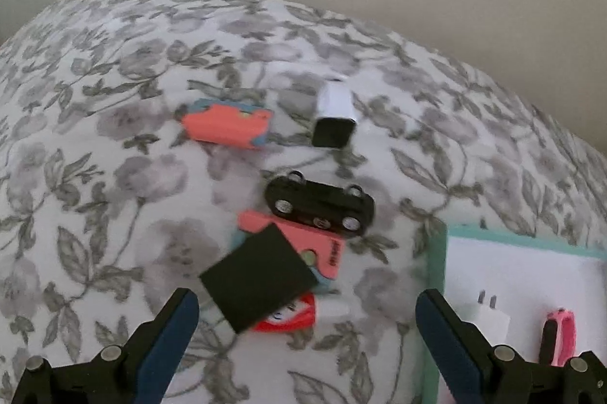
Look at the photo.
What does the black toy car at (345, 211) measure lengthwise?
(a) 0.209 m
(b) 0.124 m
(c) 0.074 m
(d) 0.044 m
(c) 0.074 m
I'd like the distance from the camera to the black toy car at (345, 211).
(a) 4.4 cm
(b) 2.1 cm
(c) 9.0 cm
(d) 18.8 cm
(d) 18.8 cm
